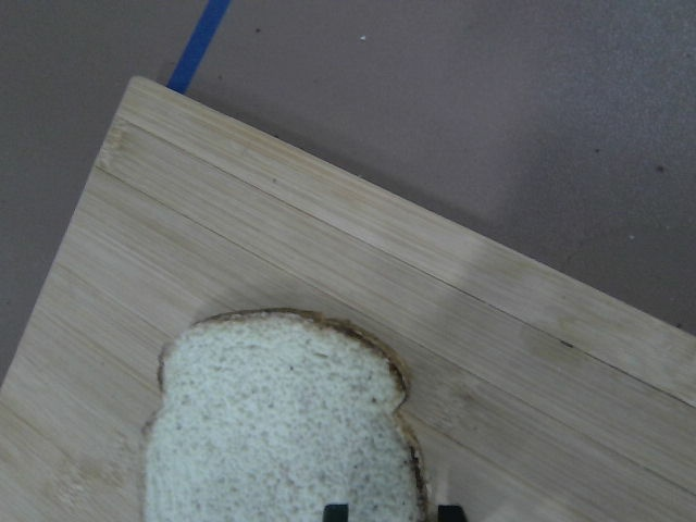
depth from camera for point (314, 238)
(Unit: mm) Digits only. 183
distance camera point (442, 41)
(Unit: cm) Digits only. 18.7
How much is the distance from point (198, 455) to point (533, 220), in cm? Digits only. 14.3
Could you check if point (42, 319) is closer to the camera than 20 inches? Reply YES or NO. YES
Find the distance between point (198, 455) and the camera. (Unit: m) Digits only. 0.174
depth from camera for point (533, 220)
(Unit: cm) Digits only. 17.7
